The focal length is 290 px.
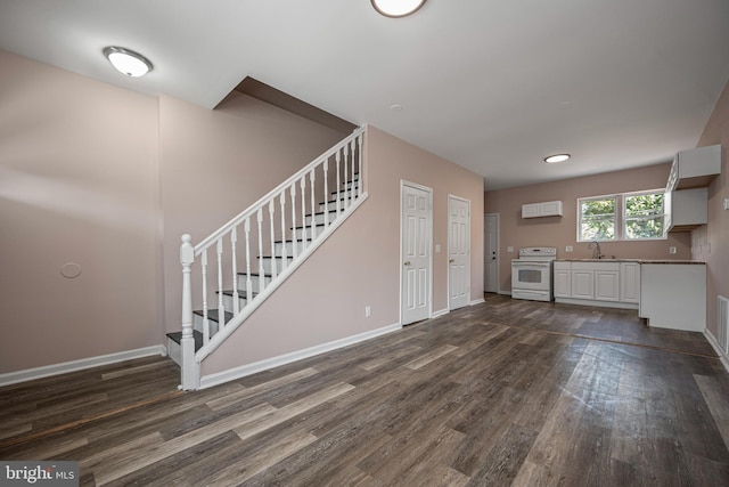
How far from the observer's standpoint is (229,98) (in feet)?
11.9

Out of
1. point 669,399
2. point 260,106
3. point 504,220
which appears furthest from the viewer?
point 504,220

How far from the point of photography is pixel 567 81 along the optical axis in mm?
2873

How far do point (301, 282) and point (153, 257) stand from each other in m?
1.72

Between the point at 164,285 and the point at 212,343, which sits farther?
the point at 164,285

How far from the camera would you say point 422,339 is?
374 centimetres

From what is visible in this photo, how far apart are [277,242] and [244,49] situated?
214 cm

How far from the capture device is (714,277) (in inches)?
135

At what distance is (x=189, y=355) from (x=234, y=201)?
1925mm

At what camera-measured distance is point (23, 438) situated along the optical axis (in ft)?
5.80

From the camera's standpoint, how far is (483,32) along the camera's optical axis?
224 cm

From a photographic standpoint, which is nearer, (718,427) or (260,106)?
(718,427)

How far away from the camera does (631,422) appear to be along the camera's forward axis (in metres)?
1.90

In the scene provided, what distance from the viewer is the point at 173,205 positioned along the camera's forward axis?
10.5ft

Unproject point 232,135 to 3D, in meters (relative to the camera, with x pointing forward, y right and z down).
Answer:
(3.64, -1.65, -1.36)

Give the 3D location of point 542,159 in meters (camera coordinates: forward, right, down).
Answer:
(5.21, 3.20, -1.51)

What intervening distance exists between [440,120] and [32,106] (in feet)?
13.7

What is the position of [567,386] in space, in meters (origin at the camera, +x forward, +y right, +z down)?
(2.42, 1.69, 1.19)

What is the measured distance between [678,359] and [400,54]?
4079mm

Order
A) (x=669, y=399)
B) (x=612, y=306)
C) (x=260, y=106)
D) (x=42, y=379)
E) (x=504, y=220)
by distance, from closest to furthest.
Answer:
(x=669, y=399) < (x=42, y=379) < (x=260, y=106) < (x=612, y=306) < (x=504, y=220)

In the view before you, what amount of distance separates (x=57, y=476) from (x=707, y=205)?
6688 millimetres

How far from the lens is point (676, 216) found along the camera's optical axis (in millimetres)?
4059

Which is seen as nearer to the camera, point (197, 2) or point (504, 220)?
point (197, 2)
